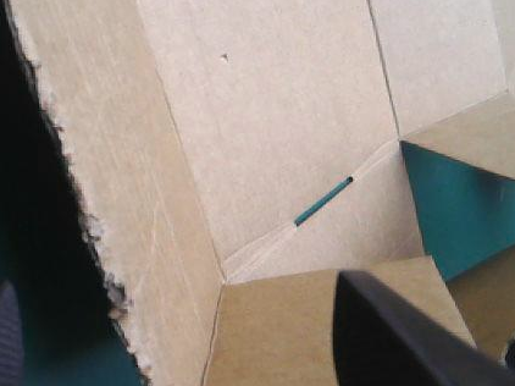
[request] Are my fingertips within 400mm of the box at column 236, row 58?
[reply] Yes
